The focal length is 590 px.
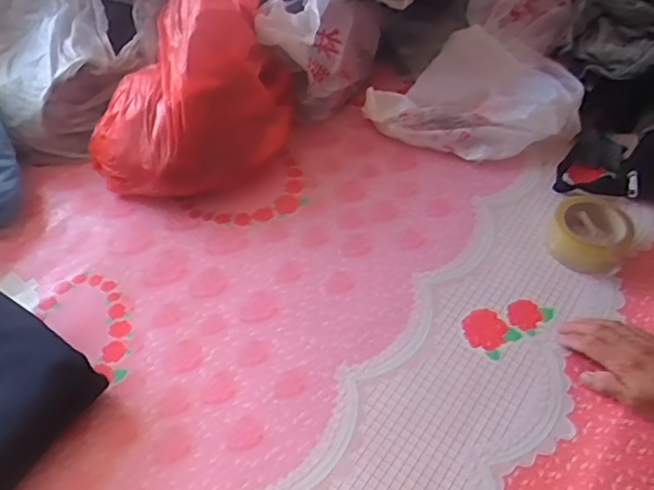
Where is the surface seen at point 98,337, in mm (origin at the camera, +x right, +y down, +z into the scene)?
(-275, 111, 705)

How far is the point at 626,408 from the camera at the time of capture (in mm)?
616

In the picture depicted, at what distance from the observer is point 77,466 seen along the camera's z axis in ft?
1.96

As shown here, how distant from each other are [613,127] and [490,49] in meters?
0.24

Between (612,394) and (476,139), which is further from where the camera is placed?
(476,139)

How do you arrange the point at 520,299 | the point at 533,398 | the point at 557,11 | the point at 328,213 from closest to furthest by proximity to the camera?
the point at 533,398 < the point at 520,299 < the point at 328,213 < the point at 557,11

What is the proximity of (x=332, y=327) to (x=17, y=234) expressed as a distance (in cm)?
46.3

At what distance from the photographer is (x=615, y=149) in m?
0.90

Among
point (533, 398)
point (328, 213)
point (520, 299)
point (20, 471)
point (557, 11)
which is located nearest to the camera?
point (20, 471)

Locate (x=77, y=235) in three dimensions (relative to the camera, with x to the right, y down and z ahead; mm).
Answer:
(-342, -13, 803)

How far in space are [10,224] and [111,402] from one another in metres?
0.32

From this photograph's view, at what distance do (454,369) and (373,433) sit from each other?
0.12 m

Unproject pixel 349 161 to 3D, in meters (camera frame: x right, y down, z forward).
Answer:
(0.035, -0.132, 0.928)

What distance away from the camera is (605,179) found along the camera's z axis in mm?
837

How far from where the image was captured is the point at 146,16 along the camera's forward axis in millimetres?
1006

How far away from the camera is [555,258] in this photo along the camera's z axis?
0.78 meters

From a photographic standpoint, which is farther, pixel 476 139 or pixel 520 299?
pixel 476 139

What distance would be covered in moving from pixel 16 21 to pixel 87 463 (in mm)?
710

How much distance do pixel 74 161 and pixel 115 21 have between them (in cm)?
25.4

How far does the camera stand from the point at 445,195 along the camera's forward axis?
855mm

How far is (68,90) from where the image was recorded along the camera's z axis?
862 millimetres

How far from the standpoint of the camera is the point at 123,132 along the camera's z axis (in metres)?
0.79

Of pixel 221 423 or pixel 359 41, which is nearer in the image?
pixel 221 423
